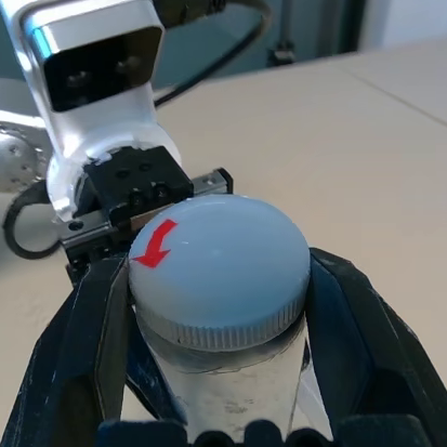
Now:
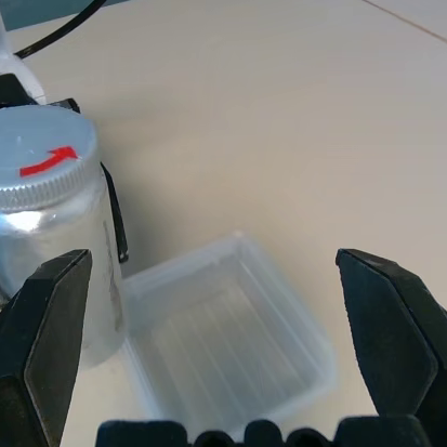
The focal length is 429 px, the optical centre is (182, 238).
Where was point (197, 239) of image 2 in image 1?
hidden
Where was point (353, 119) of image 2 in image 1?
[408, 215]
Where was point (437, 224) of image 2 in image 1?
out of view
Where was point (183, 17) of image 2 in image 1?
[230, 103]
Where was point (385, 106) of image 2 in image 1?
[440, 204]
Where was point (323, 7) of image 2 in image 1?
[365, 101]
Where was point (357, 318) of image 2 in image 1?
on the gripper
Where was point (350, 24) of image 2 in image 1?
[393, 119]
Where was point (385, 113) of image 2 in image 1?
[441, 211]
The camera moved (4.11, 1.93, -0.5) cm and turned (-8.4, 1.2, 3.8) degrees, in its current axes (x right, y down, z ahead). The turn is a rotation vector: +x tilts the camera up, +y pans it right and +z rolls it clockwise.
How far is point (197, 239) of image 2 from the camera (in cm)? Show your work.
Match in image 1: hidden, so can't triangulate
Depth ≈ 32.4 cm
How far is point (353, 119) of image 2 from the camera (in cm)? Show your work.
Match in image 1: (408, 215)
Lens distortion: small
With the camera's turn undone = (408, 215) rotated by (8.4, -1.2, -3.8) degrees = (397, 137)
Disparity in x = 397 − 353 = 44 px
Pixels from centre = 397 − 182 = 215 px
Depth = (focal length × move right − pixels from centre × move ahead) ÷ disparity = (429 × 4.11 − 215 × (-0.5)) ÷ 44 = (1763.19 − (-107.5)) ÷ 44 = 1870.69 ÷ 44 = 42.5 cm
